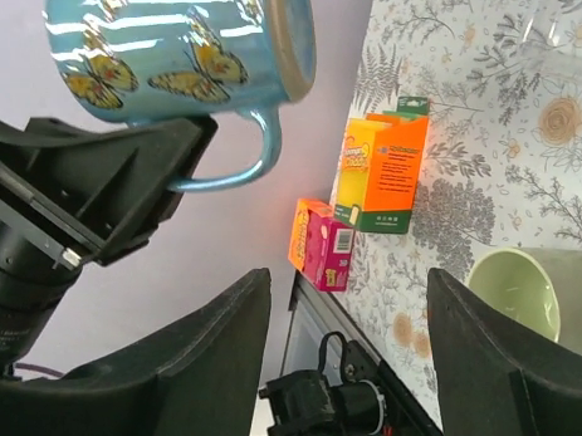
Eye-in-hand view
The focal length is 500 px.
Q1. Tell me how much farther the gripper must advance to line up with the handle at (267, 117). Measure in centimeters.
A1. 12 cm

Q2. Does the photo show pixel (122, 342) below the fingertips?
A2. Yes

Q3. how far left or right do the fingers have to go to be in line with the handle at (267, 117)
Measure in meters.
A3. Left 0.04 m

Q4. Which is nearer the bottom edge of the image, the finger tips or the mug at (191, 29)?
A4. The finger tips

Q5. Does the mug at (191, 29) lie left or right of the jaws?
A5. Left

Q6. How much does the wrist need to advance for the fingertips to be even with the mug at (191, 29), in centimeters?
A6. 12 cm

